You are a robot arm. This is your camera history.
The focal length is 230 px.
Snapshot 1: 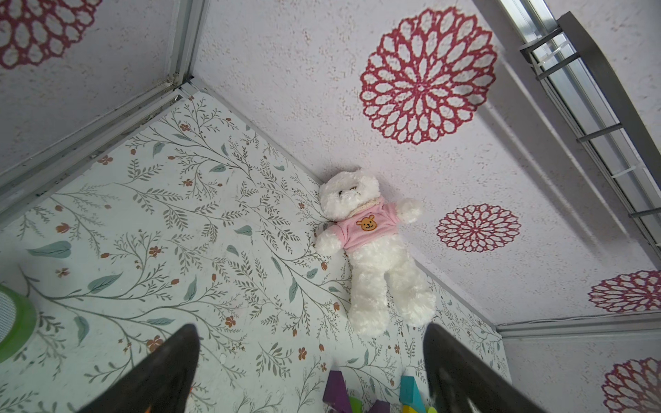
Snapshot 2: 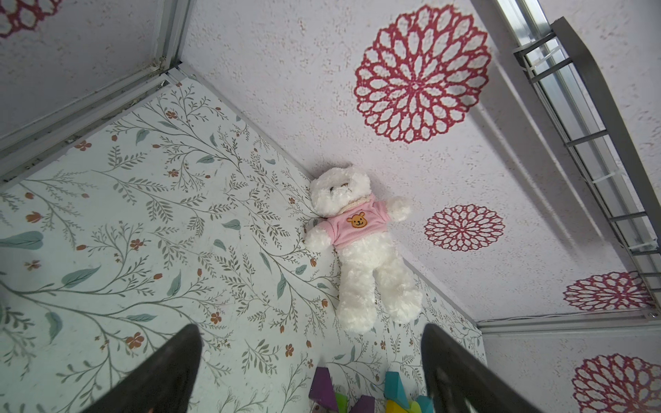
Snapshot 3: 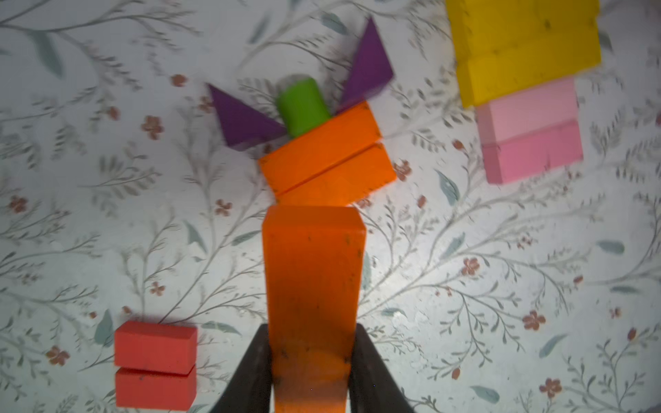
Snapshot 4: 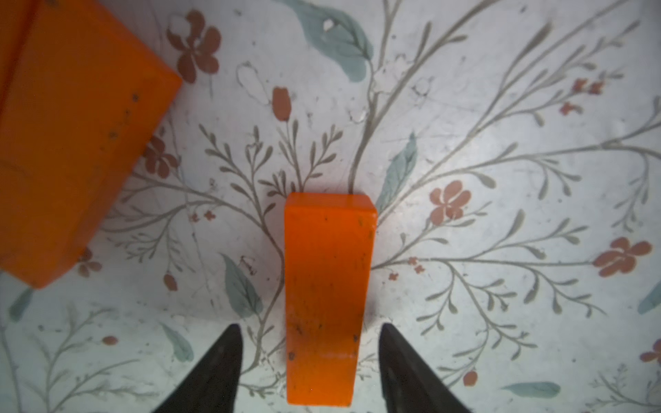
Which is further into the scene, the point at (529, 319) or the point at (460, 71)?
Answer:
the point at (529, 319)
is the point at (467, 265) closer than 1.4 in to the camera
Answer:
no
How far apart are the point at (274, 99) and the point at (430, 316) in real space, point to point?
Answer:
3.8 in
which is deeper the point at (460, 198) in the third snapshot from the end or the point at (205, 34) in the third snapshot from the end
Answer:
the point at (460, 198) in the third snapshot from the end
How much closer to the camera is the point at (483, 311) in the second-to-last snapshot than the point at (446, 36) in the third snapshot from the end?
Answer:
5.9 in
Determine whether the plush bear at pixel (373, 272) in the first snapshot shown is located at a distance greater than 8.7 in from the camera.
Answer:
yes
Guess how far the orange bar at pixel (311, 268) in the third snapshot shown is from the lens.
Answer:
2.6 in
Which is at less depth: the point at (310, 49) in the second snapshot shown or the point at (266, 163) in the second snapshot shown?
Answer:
the point at (310, 49) in the second snapshot shown
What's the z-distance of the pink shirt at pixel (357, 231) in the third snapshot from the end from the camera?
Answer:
17.8 in
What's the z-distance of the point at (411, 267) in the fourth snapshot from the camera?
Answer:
3.4 in
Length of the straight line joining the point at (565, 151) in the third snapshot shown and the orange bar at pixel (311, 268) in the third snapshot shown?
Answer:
8.0 in
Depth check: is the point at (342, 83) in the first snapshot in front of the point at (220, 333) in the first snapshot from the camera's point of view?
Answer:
no
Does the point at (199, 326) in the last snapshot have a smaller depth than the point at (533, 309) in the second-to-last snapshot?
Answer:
yes
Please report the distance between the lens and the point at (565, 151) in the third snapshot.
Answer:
6.2 in
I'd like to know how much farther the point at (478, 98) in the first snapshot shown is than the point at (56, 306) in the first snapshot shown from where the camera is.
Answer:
5.6 in
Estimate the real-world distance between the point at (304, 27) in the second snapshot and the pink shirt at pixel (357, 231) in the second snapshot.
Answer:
13.6 in
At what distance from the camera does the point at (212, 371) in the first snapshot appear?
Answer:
3.0 in
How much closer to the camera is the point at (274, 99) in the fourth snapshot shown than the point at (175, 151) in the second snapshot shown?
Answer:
11.9 in
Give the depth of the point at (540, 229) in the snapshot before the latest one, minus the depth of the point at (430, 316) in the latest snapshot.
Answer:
3.3 in
